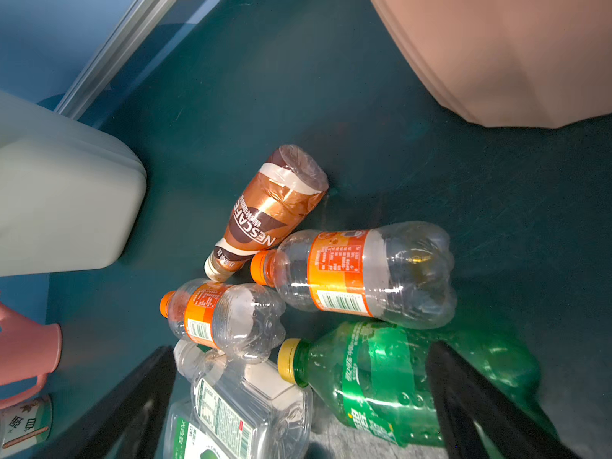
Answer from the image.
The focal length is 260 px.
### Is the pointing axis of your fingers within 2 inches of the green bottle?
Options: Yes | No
No

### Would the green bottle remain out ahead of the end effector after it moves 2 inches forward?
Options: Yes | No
No

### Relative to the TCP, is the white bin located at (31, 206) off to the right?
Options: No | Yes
No

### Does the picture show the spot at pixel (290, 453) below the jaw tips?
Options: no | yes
yes

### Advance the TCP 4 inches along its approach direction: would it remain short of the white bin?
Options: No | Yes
Yes

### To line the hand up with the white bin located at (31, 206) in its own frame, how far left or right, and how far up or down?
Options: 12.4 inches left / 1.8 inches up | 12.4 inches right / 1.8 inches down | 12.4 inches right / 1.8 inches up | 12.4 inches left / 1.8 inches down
12.4 inches left / 1.8 inches down

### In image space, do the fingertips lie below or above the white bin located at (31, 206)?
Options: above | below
below

